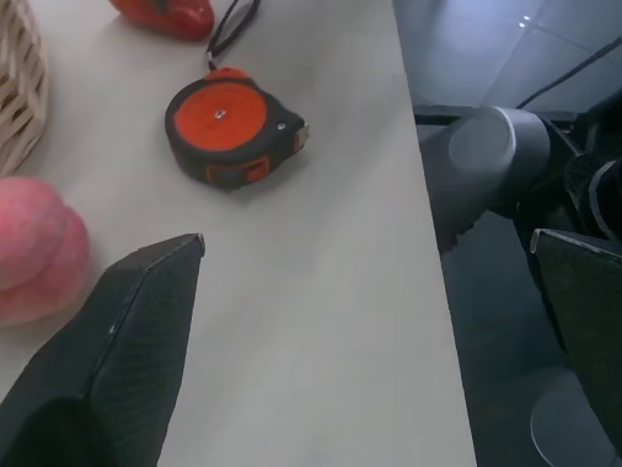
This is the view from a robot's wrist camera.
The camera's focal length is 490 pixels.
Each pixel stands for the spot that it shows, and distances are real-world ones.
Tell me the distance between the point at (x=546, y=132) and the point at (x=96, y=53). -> Around 36.0 centimeters, point to point.
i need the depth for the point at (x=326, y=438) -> I'd estimate 20.4 centimeters.
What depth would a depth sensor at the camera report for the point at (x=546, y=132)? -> 41.4 centimeters or so.
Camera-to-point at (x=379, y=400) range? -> 21.2 centimeters or so.
